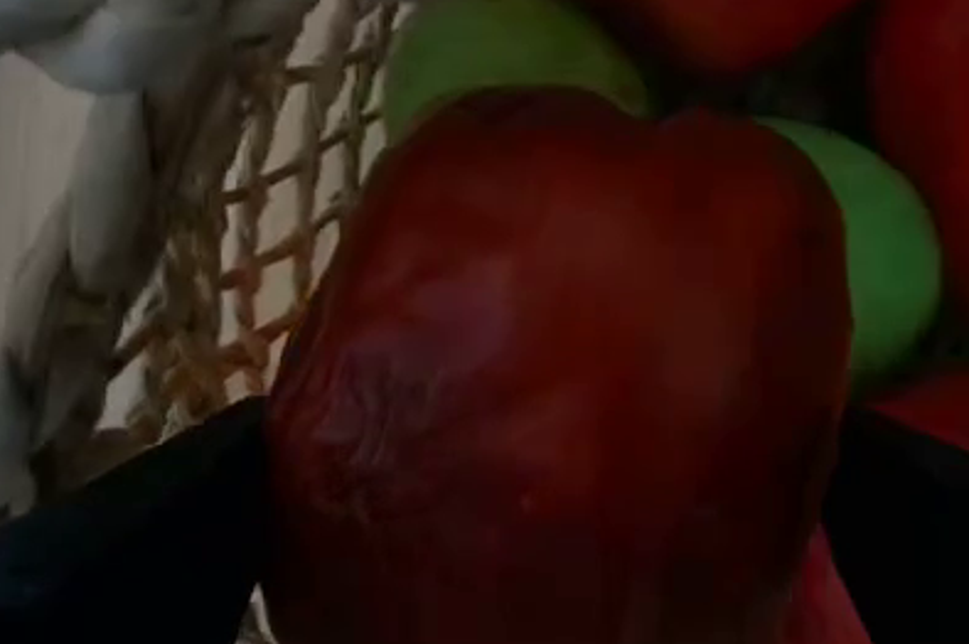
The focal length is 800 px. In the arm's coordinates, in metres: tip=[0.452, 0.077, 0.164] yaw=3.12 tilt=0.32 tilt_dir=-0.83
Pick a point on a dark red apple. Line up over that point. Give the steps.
Dark red apple: pixel (564, 409)
Where the gripper would land: (557, 444)
Error right in the image ≈ 0.005 m
Error up in the image ≈ 0.012 m
Image right, in the arm's axes = (cos(yaw), sin(yaw)) = (cos(3.12), sin(3.12)) = (-1.000, 0.022)
Image up, in the arm's axes = (-sin(yaw), cos(yaw)) = (-0.022, -1.000)
Move = error right × image right + error up × image up = 0.005 × (-1.000, 0.022) + 0.012 × (-0.022, -1.000) = (-0.005, -0.012) m
New position = tip + move = (0.452, 0.077) + (-0.005, -0.012) = (0.447, 0.065) m
Length of the move = √((-0.005)² + (-0.012)²) = 0.013 m
Lined up before the move (within 0.02 m)? 0.013 < 0.02, so yes
